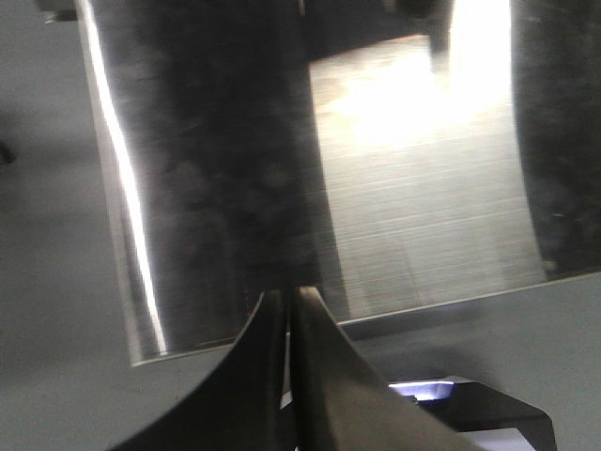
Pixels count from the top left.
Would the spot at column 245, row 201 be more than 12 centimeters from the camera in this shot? yes
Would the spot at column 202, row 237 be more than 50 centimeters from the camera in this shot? no
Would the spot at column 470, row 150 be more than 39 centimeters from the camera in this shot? no
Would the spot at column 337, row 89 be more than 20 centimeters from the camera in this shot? yes
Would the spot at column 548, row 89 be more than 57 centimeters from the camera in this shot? no
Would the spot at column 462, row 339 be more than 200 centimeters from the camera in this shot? no
